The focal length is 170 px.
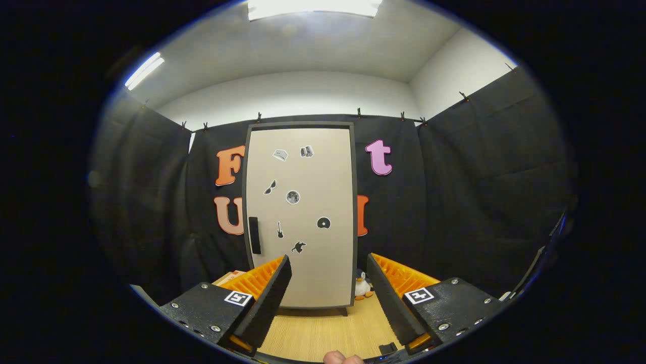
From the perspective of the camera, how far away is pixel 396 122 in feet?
3.63

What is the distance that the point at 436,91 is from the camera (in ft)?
3.70

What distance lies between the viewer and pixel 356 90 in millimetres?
1512

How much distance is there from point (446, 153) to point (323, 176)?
90.2cm

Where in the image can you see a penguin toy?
(361, 286)

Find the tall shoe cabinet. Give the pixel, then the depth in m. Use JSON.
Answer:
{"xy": [302, 212], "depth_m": 0.518}

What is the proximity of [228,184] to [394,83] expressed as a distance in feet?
7.26

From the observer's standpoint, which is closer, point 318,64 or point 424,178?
point 424,178

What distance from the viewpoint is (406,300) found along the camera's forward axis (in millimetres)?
67

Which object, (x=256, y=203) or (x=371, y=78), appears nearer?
(x=256, y=203)

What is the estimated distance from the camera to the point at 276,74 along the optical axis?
147.9cm

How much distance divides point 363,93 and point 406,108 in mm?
534

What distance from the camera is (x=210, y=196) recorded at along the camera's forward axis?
40.46 inches

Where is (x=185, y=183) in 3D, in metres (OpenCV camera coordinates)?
(-1.184, -0.052, 1.002)

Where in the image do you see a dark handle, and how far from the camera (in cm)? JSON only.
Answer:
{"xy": [255, 235], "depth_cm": 48.4}

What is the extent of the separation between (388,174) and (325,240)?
0.77 metres

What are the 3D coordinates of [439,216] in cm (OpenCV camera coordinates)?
(76.1, 21.4, 92.8)

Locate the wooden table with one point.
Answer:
[323, 333]

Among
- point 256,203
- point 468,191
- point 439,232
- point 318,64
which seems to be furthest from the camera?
point 318,64

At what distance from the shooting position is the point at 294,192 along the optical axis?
1.709ft

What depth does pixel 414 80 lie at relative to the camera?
1.42m
